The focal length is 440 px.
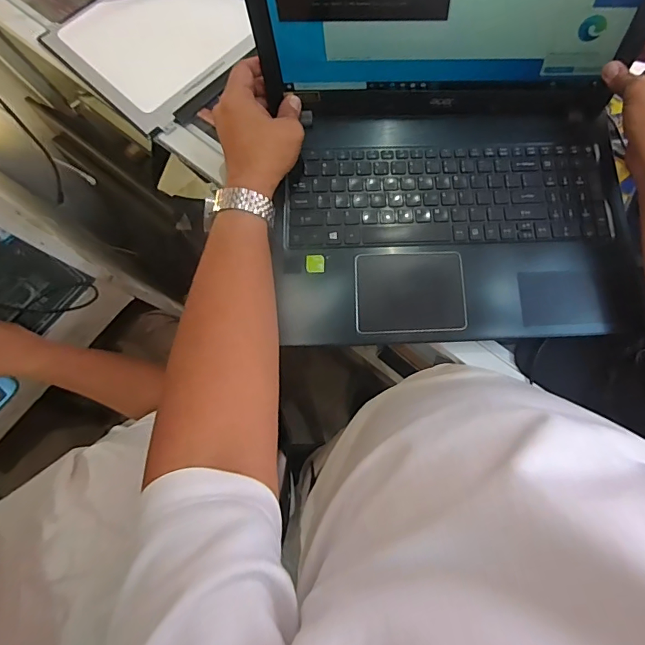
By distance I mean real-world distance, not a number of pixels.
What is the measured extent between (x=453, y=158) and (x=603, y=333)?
0.238 metres

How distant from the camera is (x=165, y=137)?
1.659 feet

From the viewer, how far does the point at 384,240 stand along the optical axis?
44.4 centimetres

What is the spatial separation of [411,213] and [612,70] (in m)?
0.253

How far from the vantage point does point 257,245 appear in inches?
15.59

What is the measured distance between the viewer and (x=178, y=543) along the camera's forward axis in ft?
0.912

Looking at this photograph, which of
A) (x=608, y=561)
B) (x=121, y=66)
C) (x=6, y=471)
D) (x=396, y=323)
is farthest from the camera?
(x=6, y=471)

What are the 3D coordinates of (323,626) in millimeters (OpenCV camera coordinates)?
(4, 137, 228)

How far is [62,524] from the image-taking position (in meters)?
0.499

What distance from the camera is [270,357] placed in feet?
1.274

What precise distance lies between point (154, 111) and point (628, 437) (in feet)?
1.845

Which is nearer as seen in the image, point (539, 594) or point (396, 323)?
point (539, 594)

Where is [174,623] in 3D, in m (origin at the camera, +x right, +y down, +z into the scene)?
(-0.065, 0.136, 0.240)

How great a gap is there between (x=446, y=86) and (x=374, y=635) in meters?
0.465

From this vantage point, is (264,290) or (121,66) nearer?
(264,290)

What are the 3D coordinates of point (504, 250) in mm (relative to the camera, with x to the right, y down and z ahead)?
(192, -77, 431)

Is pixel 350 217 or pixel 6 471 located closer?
pixel 350 217

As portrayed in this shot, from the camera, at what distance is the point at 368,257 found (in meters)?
0.441

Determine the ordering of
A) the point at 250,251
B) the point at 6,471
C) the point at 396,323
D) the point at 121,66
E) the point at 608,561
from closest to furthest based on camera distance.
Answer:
the point at 608,561, the point at 250,251, the point at 396,323, the point at 121,66, the point at 6,471

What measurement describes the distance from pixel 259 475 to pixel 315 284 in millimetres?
180

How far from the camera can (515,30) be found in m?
0.386

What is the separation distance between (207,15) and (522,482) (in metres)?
0.613

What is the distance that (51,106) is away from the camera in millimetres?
991
